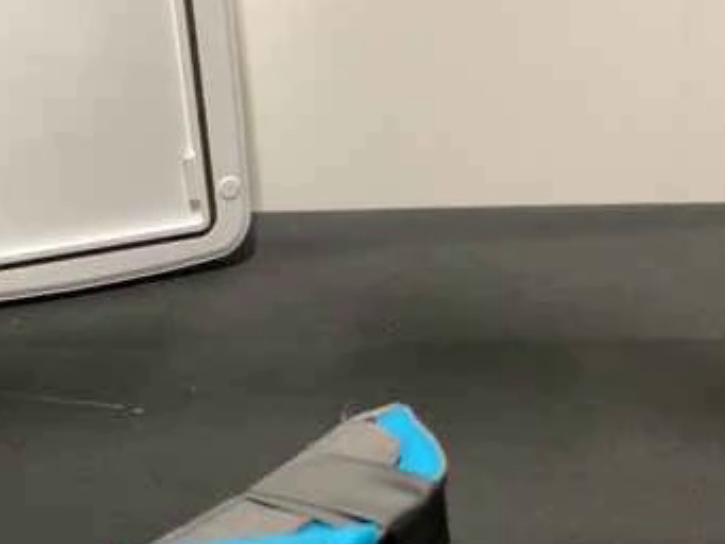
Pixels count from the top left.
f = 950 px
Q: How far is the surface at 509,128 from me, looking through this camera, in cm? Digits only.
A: 79.2
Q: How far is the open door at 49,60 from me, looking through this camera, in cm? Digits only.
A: 63.7
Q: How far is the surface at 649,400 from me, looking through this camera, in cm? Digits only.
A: 48.6
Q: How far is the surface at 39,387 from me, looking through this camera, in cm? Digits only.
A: 52.6
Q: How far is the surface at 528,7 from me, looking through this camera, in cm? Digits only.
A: 76.4
